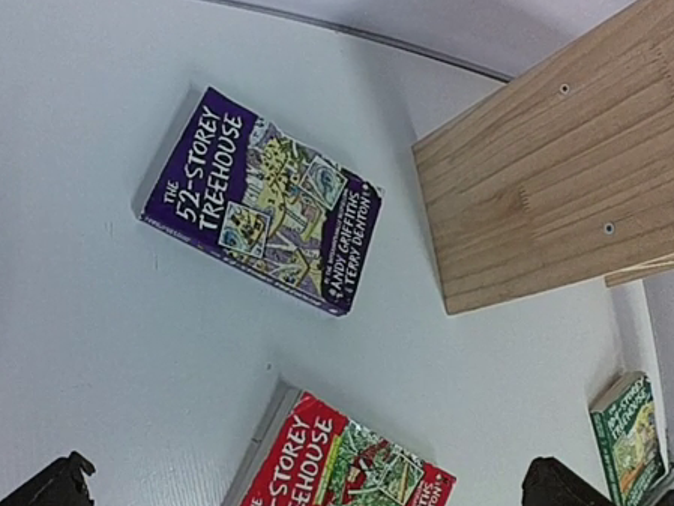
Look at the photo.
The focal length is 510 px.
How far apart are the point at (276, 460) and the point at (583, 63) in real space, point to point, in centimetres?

41.8

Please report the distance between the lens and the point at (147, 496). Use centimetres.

33.0

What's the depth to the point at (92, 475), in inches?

12.3

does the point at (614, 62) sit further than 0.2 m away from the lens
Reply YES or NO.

YES

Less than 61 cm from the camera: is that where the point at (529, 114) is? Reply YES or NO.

YES

